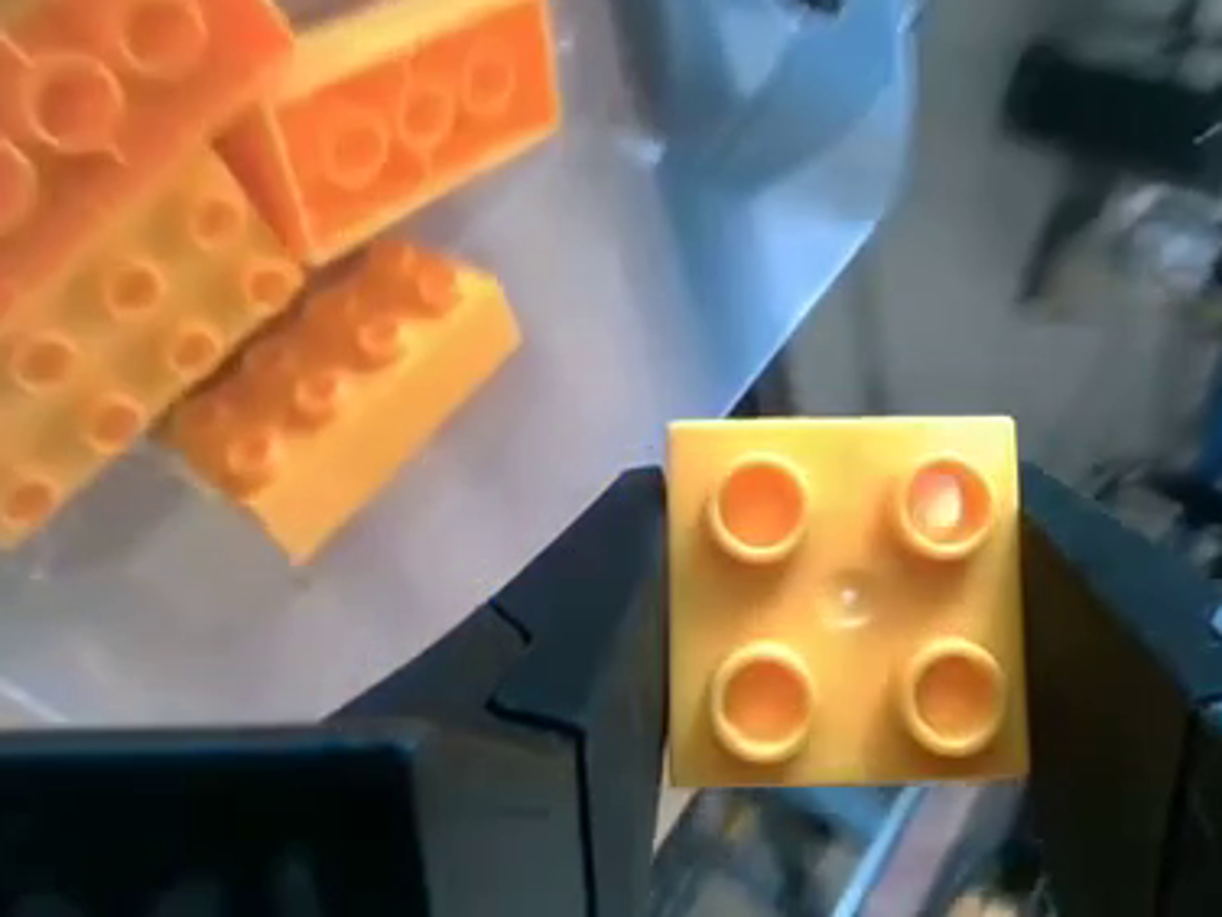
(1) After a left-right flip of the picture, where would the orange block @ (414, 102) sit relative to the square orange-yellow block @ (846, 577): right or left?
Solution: right
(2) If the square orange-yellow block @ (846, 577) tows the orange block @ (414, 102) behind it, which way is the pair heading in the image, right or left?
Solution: right
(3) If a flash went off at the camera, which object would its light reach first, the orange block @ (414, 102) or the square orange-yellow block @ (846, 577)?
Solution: the square orange-yellow block
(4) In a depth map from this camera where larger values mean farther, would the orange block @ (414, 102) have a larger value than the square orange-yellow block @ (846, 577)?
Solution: yes
